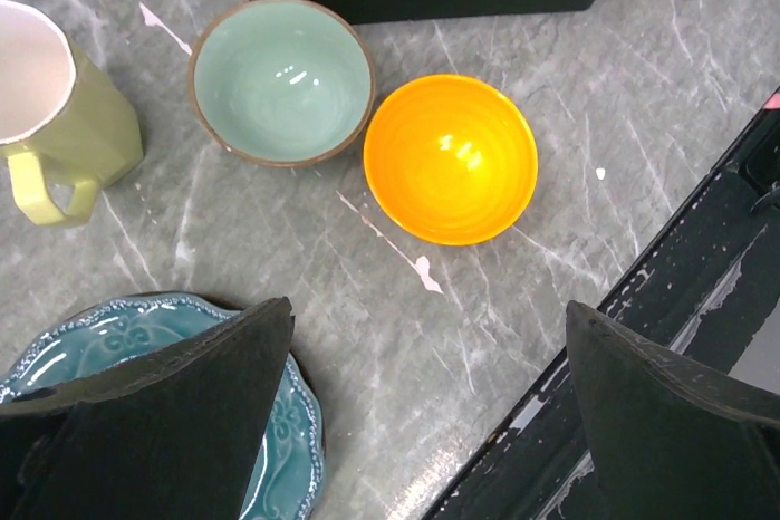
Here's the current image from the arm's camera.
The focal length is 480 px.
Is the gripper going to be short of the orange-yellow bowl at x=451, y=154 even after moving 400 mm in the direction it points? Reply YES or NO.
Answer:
NO
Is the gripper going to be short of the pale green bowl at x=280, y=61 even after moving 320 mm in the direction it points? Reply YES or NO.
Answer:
NO
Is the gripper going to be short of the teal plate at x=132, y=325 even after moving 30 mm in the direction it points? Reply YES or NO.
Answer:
YES
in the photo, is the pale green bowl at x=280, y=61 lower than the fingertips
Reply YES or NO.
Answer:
NO
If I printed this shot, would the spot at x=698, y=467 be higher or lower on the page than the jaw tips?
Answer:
lower
